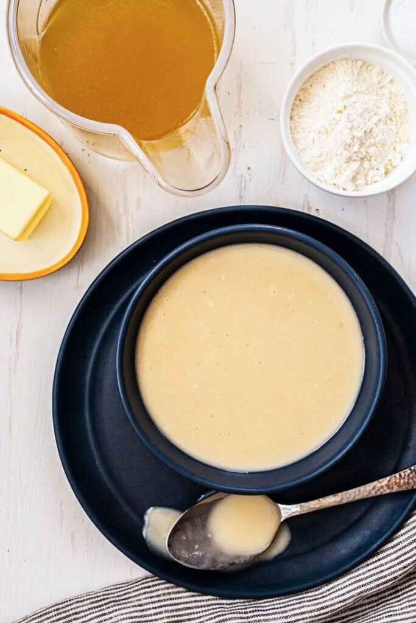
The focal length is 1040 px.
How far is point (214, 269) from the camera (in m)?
0.60
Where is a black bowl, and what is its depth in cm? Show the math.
Pixel: (328, 446)
Endpoints: (156, 454), (354, 273)
Size in the image = sqrt((354 - 156)^2 + (454 - 273)^2) = 268 px
True size: about 15.1 cm
Distance from the camera = focal length * true size / size in the image = 1040 * 15.1 / 268 = 58.6 cm
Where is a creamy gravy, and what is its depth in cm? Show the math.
Pixel: (250, 356)
Endpoints: (162, 431), (336, 283)
Size in the image = sqrt((336 - 162)^2 + (431 - 283)^2) = 228 px
True size: about 13.2 cm
Distance from the camera = focal length * true size / size in the image = 1040 * 13.2 / 228 = 60.2 cm
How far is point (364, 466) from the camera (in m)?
0.62
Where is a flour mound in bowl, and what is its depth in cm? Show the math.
Pixel: (350, 125)
Endpoints: (346, 58), (353, 189)
Size in the image = sqrt((353 - 346)^2 + (189 - 58)^2) = 131 px
True size: about 7.8 cm
Distance from the camera = focal length * true size / size in the image = 1040 * 7.8 / 131 = 61.9 cm
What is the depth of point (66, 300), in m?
0.65
